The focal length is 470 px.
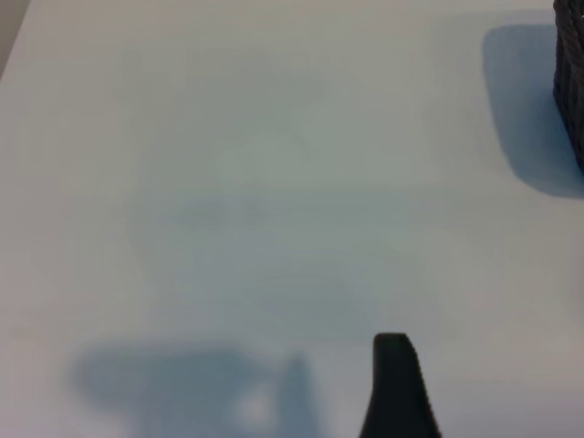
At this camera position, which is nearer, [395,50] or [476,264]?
[476,264]

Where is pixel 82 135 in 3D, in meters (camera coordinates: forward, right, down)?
(0.425, -0.193, -0.064)

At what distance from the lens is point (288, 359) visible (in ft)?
1.04

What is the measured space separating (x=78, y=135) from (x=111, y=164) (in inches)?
1.92

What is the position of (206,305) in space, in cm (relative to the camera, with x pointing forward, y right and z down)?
(34.0, -6.6, 7.1)

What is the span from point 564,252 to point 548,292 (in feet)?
0.12

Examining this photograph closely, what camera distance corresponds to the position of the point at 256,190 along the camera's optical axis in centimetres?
39.1

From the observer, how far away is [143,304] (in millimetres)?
341

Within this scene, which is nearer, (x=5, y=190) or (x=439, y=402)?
(x=439, y=402)

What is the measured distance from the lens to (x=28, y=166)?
1.336 feet

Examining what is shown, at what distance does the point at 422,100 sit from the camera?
44.2 centimetres

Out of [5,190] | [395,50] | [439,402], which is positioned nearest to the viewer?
[439,402]

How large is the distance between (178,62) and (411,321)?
33.2 centimetres

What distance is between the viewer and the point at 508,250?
0.36 metres

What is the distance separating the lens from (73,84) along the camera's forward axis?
458 millimetres

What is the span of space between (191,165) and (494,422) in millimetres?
295

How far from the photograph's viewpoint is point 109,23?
506 millimetres

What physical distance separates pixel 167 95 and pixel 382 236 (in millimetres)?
244

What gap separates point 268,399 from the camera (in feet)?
1.00

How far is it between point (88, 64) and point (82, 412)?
1.082 feet

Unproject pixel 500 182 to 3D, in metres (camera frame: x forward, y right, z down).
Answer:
(0.393, 0.168, -0.021)

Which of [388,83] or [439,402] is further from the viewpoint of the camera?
[388,83]

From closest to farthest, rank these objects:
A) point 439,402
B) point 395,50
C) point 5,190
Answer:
point 439,402 < point 5,190 < point 395,50
